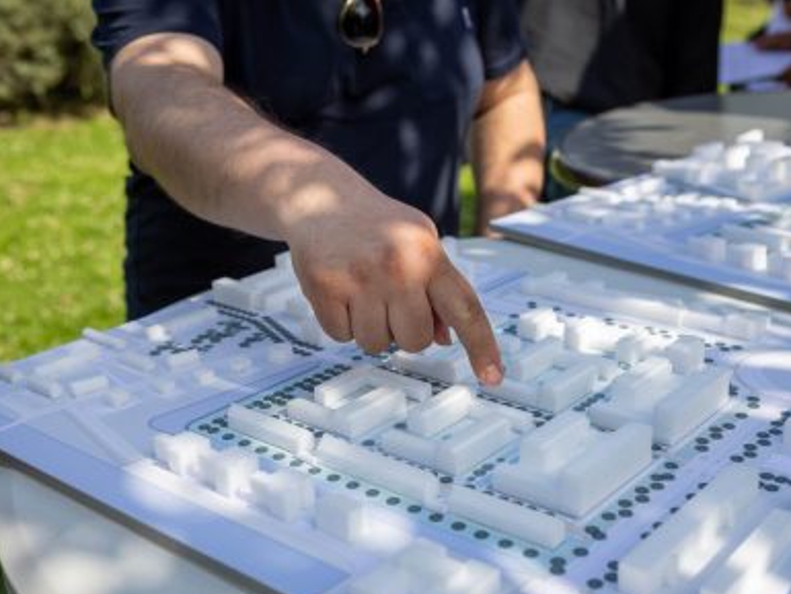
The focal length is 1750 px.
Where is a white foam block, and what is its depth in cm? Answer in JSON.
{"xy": [687, 535], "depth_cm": 99.1}
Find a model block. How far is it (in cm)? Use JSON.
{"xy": [574, 465], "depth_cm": 105.0}
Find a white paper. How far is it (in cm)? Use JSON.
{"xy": [752, 62], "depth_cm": 302.2}
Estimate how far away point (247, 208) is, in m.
1.213
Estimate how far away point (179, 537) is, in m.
1.023
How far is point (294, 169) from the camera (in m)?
1.188
